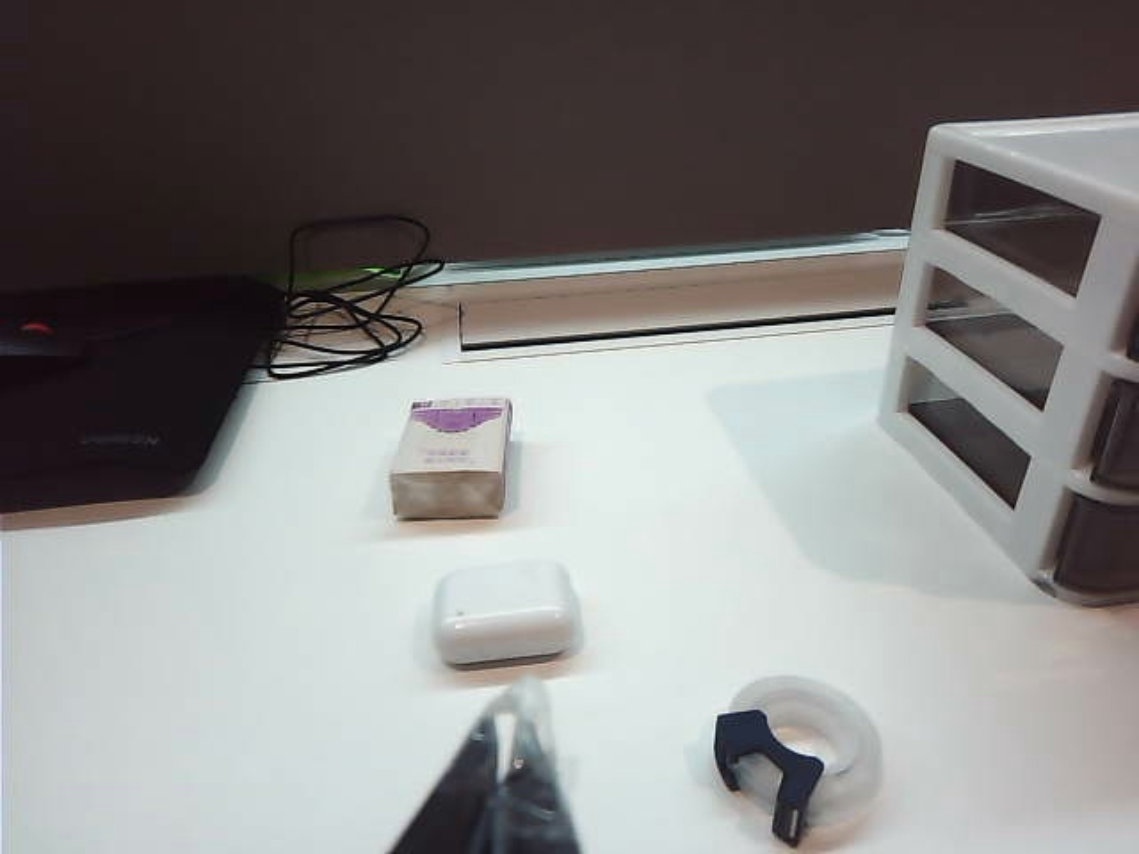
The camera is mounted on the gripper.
Q1. Please work out how wide the white oval case is.
A1. 3.9 cm.

Q2. quick check: the dark laptop or the white oval case closer to cam?
A2. The white oval case.

Q3. distance the dark laptop at (107, 383) and the purple-and-white box at (452, 456)
A3. 23.4 cm.

Q4. How long is the white oval case, as best you can tell?
A4. 5.5 cm.

